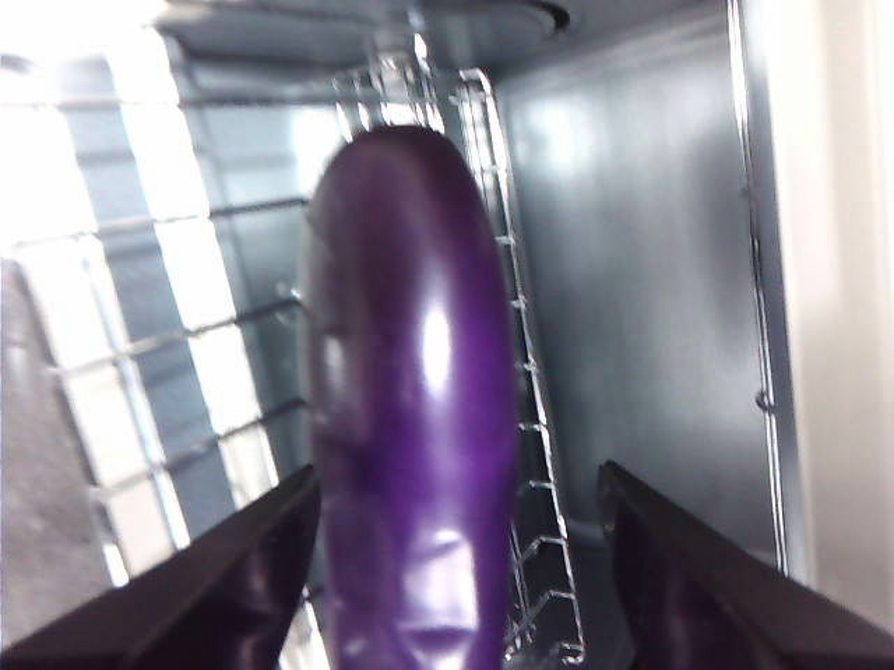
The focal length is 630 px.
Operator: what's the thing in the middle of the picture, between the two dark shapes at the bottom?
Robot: it's a shiny purple eggplant, possibly a toy one.
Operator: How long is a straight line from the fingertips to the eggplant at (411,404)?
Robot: 1 inch
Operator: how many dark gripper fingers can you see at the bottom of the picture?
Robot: two fingers
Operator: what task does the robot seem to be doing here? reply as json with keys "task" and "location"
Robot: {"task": "picking up or placing a purple object", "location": "a metal wire rack"}
